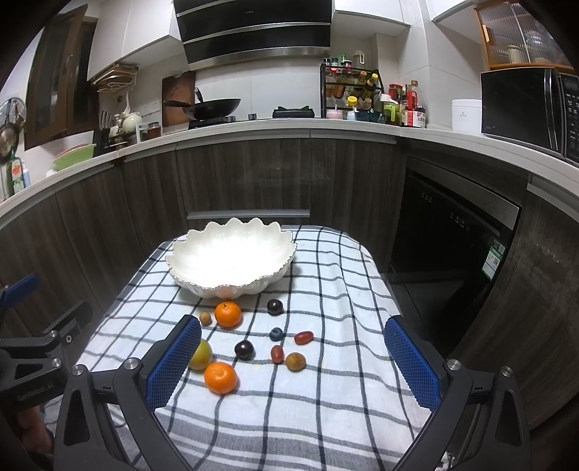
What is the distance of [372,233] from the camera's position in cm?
97.9

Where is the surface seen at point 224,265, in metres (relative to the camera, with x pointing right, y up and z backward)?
(-0.164, -0.034, -0.512)

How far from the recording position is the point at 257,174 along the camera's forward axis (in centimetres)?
87.2

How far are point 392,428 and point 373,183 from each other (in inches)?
34.26

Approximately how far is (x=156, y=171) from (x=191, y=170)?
0.20 m

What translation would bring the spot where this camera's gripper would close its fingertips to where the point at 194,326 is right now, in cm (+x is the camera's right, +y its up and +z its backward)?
(-4.9, 0.0, 3.4)

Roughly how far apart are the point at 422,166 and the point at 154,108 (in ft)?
5.50

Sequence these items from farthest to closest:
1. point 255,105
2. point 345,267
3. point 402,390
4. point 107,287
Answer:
point 255,105, point 107,287, point 345,267, point 402,390

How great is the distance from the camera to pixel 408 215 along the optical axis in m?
0.80

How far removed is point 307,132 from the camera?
0.77 metres

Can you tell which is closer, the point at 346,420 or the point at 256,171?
the point at 346,420

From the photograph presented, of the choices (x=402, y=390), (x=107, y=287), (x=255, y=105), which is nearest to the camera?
(x=402, y=390)

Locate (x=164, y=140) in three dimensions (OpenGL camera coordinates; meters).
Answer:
(-0.562, 0.481, -0.765)

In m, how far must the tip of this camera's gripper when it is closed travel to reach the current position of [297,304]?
0.28

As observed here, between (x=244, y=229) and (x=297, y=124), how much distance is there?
466 mm

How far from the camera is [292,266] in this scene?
0.51 meters

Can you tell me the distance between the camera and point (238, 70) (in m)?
1.03

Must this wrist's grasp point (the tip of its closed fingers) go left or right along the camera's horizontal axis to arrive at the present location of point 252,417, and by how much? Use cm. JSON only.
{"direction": "left", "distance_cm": 5.1}

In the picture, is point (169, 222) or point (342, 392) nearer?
point (342, 392)

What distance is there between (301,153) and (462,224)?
0.63 metres

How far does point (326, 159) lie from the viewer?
82.6 centimetres

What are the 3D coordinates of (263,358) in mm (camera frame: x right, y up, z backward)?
(-44, -159, -300)

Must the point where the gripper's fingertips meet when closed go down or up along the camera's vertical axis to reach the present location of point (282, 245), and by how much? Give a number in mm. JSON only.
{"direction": "up", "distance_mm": 49}

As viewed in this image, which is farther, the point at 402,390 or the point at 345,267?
the point at 345,267

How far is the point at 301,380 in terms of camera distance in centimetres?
26.5

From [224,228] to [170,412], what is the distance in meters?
0.46

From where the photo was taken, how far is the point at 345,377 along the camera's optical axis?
0.26 m
